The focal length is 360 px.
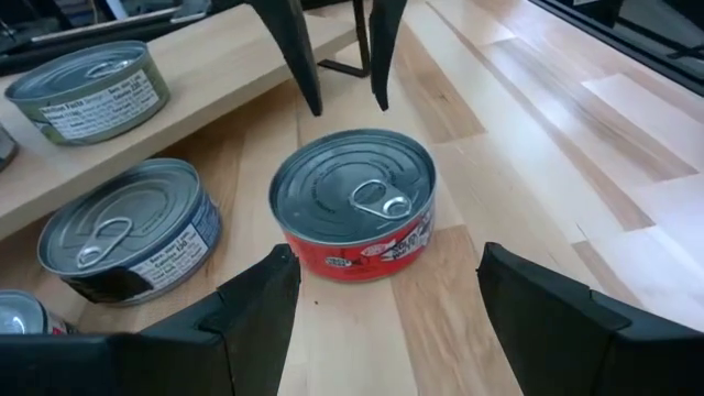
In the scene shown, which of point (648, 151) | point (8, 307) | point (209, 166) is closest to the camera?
point (8, 307)

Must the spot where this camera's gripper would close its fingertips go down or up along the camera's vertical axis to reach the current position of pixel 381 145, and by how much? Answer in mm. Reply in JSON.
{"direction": "up", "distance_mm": 49}

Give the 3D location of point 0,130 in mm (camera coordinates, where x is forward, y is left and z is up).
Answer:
(226, 227, 45)

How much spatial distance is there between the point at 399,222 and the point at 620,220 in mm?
116

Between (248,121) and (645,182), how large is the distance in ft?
0.931

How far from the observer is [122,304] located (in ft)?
0.608

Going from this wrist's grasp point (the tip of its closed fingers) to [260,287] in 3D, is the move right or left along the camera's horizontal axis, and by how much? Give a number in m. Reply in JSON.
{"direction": "left", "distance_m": 0.030}

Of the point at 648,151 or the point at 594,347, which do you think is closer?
the point at 594,347

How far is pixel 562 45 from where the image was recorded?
0.318 meters

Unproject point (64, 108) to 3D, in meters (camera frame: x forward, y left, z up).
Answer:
(0.206, 0.170, 0.054)

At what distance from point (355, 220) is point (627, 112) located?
0.210 m

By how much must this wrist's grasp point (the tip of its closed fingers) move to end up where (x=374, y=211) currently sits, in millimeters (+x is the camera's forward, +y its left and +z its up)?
(52, 1, 14)

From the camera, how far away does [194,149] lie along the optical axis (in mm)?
292

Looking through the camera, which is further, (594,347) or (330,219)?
(330,219)

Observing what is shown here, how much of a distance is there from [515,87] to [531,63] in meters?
0.043

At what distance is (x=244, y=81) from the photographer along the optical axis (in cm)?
25.4

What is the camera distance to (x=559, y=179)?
20.3 centimetres

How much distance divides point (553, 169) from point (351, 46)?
0.824 ft

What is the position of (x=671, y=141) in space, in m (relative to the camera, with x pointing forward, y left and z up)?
(0.211, -0.190, 0.036)

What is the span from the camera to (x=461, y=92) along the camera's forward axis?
287 millimetres

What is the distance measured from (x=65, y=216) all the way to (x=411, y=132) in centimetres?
22.3

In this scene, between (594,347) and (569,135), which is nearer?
(594,347)

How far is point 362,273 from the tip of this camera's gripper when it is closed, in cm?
6.0

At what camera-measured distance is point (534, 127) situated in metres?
0.241

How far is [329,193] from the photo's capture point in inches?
6.86

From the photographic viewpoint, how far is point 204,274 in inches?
7.73

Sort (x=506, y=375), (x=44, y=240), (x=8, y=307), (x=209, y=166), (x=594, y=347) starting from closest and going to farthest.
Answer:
(x=594, y=347)
(x=506, y=375)
(x=8, y=307)
(x=44, y=240)
(x=209, y=166)
